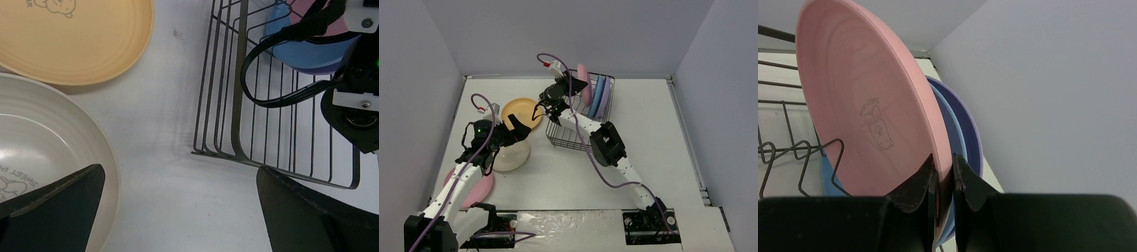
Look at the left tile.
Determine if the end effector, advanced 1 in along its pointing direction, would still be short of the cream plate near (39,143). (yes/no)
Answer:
yes
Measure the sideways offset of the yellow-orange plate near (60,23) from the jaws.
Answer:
left: 12.8 cm
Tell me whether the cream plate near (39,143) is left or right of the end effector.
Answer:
left
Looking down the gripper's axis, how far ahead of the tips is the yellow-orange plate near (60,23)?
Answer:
17.6 cm
